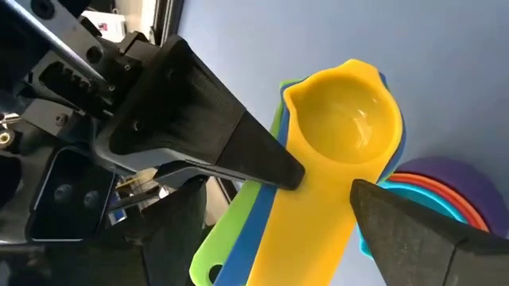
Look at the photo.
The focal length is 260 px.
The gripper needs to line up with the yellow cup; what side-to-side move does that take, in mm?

right 33

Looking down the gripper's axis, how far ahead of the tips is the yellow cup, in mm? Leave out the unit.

25

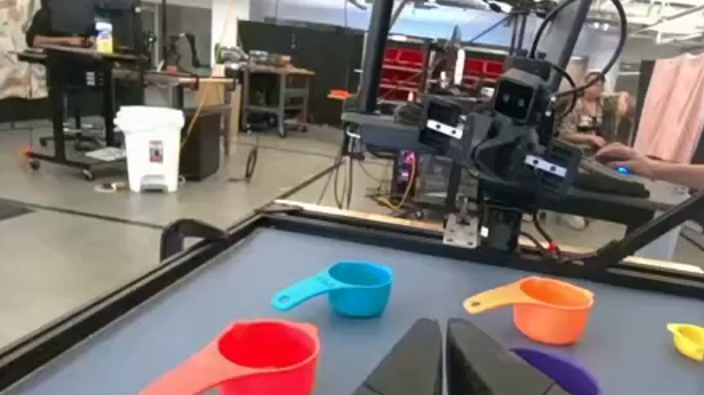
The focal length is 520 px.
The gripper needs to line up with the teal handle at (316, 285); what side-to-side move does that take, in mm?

left 92

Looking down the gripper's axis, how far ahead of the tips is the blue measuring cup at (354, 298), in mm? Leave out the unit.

387

